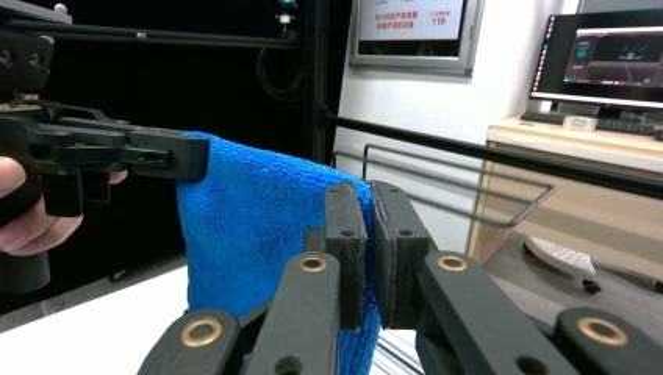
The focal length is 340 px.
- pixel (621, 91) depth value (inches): 53.1
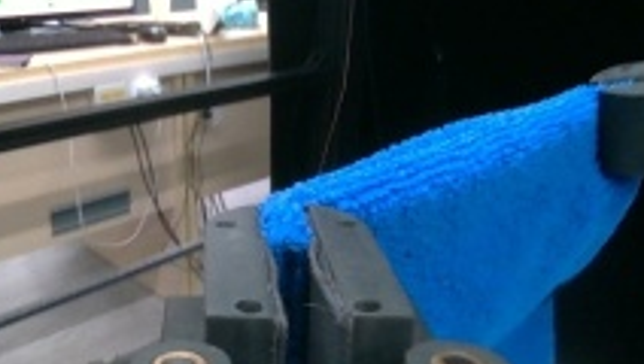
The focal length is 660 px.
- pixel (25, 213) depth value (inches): 54.0
